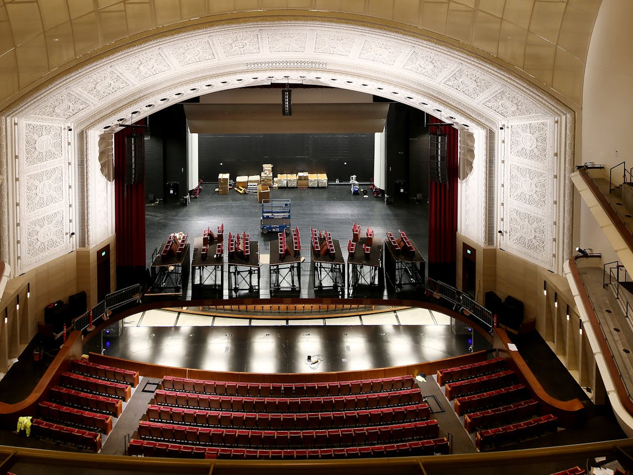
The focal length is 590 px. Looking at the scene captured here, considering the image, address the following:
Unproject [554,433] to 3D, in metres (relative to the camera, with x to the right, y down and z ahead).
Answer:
(5.37, 4.42, 13.61)

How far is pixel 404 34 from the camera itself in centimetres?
1450

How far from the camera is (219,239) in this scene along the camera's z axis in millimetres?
20409

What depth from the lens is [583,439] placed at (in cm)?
1314

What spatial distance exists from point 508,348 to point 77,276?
500 inches

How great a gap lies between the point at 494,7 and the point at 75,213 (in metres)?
12.9

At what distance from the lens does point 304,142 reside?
1376 inches

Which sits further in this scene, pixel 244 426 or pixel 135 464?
pixel 244 426

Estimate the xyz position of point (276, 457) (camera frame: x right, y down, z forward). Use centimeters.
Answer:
(-86, 473, 1266)

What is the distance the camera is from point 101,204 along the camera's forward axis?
738 inches

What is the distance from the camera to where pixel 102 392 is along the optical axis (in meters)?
15.2

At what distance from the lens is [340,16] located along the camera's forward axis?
1425cm

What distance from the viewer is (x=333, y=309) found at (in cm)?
2177

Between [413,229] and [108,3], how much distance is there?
15290 mm

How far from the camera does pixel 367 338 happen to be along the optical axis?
64.1ft

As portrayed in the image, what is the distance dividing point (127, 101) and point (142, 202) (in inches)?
163

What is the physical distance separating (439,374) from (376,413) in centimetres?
297

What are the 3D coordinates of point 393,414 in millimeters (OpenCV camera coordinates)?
(1859, 4281, 14410)

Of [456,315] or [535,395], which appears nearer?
[535,395]

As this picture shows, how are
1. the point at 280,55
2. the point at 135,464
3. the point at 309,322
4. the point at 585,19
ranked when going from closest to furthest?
the point at 135,464 < the point at 585,19 < the point at 280,55 < the point at 309,322

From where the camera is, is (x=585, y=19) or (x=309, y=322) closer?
(x=585, y=19)

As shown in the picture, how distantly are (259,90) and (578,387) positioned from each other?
53.0 feet

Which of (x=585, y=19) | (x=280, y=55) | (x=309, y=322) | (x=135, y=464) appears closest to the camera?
(x=135, y=464)
